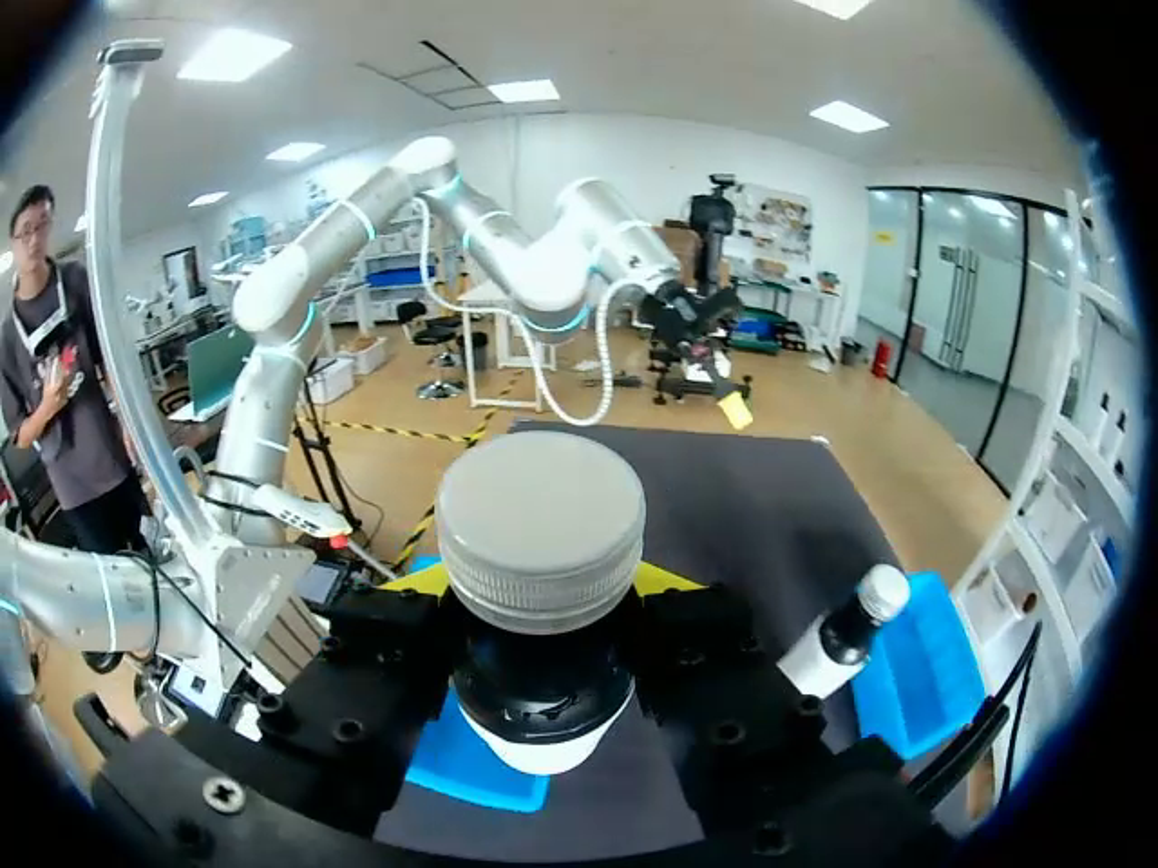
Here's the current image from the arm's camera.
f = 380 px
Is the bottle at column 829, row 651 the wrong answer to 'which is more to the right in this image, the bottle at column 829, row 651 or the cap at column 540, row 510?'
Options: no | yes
no
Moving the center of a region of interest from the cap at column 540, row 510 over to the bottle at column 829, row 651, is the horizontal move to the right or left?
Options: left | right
right
